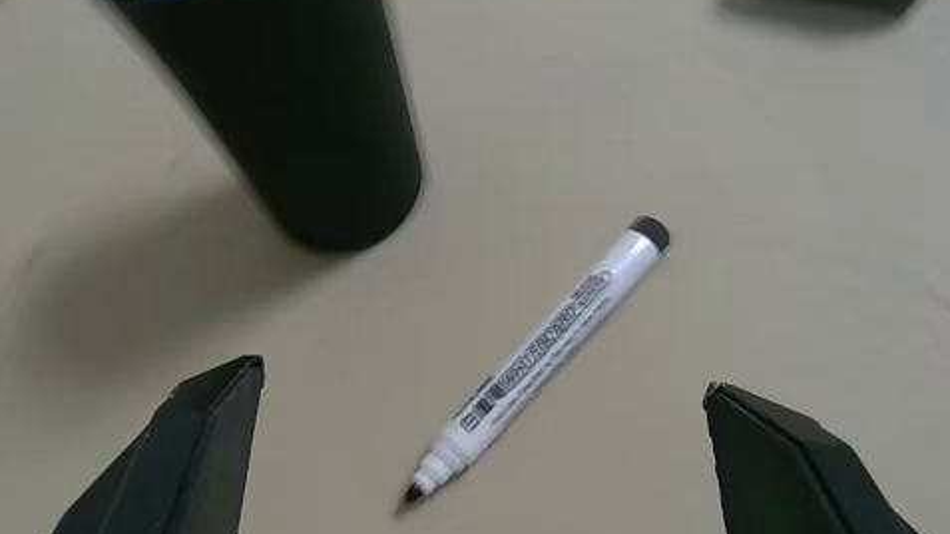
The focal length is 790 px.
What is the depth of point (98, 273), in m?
0.31
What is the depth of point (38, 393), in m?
0.28
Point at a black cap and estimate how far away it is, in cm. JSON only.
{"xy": [646, 224], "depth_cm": 24.9}
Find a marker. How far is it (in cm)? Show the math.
Location: (508, 389)
Opposite edges: (402, 506), (660, 224)
Size in pixels = sqrt((660 - 402)**2 + (506 - 224)**2) = 382 px
Actual size ~ 11.9 cm
Distance = focal length * actual size / size in pixels = 790 * 11.9 / 382 = 24.6 cm
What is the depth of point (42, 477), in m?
0.26
